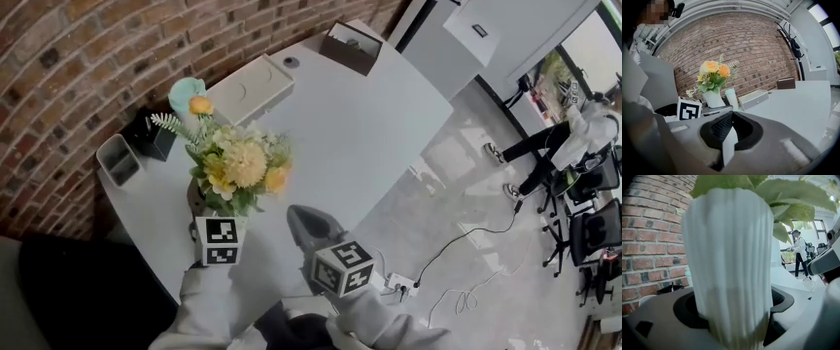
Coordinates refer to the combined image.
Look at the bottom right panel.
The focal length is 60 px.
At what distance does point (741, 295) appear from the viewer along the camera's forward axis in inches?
2.62

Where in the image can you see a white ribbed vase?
[732,264]

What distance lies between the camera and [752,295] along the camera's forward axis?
2.63 inches

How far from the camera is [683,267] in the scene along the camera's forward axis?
0.29m

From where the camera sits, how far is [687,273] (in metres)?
0.21

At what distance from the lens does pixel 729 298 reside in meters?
0.07

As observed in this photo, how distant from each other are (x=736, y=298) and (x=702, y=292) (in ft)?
0.14

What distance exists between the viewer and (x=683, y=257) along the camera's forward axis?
11.35 inches

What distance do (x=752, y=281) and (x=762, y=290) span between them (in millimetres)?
21

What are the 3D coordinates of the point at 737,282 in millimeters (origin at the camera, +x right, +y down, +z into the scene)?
(7, 23, 66)

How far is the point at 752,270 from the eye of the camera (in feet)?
0.22

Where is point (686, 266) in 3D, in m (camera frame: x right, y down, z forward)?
(-0.263, 0.026, 0.303)

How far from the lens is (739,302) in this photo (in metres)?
0.07
